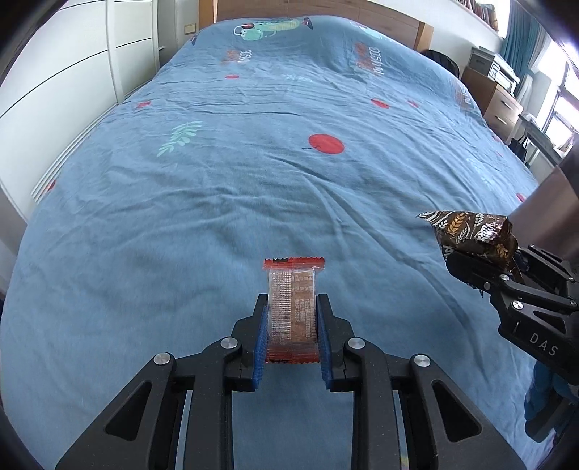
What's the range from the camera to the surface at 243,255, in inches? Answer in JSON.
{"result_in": 6.3}
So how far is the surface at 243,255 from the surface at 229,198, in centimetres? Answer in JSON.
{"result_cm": 5.9}
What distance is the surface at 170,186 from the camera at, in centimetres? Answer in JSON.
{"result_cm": 19.6}
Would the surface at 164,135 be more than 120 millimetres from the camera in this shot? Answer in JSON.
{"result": true}
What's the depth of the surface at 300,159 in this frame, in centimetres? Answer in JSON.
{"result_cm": 22.8}
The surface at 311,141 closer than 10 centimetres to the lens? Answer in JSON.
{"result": false}
